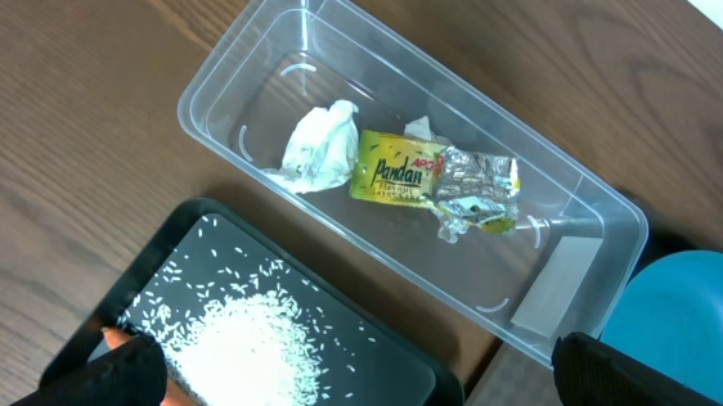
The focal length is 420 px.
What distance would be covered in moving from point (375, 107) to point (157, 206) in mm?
203

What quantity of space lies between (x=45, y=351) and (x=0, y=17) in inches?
10.68

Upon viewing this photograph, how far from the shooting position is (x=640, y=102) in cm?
42.5

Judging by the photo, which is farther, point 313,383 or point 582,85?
point 582,85

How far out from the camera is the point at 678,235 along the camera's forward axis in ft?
1.372

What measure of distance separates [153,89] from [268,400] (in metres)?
0.276

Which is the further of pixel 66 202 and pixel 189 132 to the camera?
pixel 66 202

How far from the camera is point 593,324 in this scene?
290 millimetres

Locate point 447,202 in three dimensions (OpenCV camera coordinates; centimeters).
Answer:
(5.6, 0.0, 27.5)

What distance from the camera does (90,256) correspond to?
0.330 m

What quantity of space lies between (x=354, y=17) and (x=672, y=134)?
35.8 centimetres

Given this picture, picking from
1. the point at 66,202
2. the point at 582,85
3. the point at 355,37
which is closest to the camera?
the point at 355,37

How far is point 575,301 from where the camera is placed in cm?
31.6

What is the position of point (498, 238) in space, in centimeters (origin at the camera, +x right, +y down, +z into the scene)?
(12.6, 3.3, 38.6)

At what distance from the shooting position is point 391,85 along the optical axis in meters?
0.337

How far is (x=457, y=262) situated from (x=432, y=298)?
0.039 metres

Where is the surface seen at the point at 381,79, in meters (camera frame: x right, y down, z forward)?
(0.016, -0.099, 0.336)

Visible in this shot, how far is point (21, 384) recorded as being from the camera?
1.034ft

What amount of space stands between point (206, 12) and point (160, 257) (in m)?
0.213

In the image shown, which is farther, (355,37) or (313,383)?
(313,383)

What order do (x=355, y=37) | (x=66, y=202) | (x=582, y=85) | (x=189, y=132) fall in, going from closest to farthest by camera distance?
(x=189, y=132)
(x=355, y=37)
(x=66, y=202)
(x=582, y=85)

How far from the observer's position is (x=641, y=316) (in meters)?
0.399

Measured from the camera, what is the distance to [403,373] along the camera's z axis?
0.358 metres
